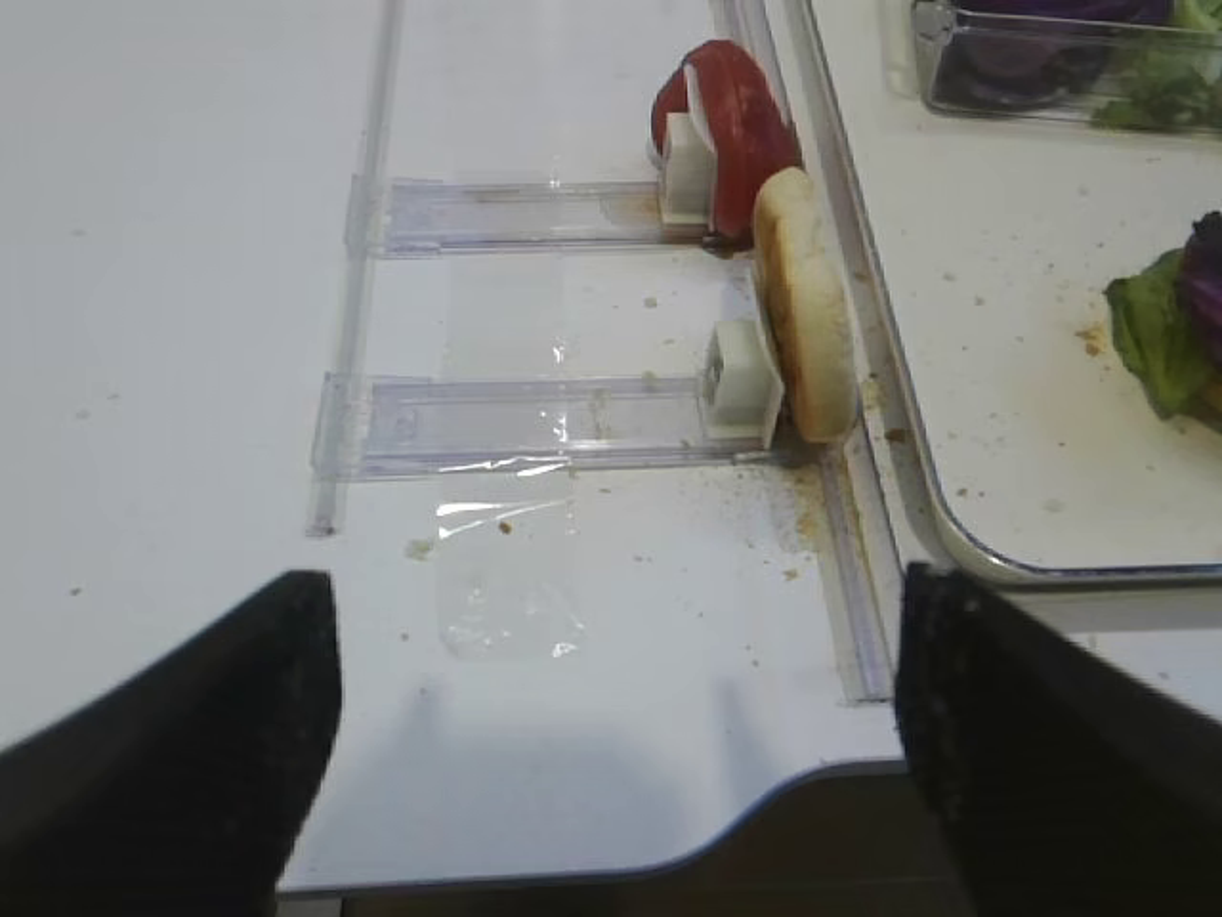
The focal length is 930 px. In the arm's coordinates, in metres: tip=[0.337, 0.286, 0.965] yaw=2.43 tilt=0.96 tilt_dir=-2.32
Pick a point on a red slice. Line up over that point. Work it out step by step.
Red slice: pixel (753, 138)
Where the gripper would land: (582, 843)
Offset right in the picture ≈ 0.057 m
Offset up in the picture ≈ 0.223 m
Picture right, in the arm's axes = (cos(yaw), sin(yaw)) = (cos(2.43), sin(2.43)) = (-0.757, 0.653)
Picture up, in the arm's axes = (-sin(yaw), cos(yaw)) = (-0.653, -0.757)
Move = offset right × picture right + offset up × picture up = 0.057 × (-0.757, 0.653) + 0.223 × (-0.653, -0.757) = (-0.189, -0.132) m
Goal = tip + move = (0.337, 0.286) + (-0.189, -0.132) = (0.148, 0.154) m
Distance to move = √((-0.189)² + (-0.132)²) = 0.231 m
Lined up before the move (within 0.02 m)? 0.231 ≥ 0.02, so no
